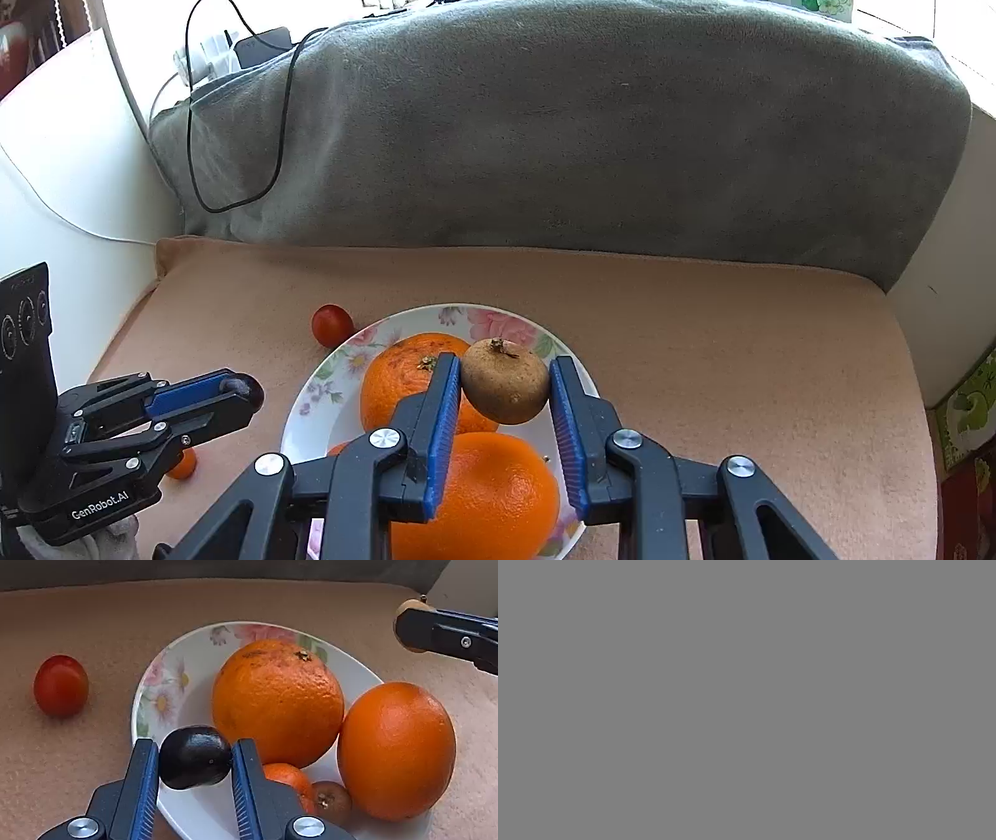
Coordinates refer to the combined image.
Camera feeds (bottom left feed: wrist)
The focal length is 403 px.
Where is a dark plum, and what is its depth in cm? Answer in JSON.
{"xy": [195, 757], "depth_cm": 11.6}
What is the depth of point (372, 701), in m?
0.188
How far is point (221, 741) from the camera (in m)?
0.122
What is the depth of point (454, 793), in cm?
22.9
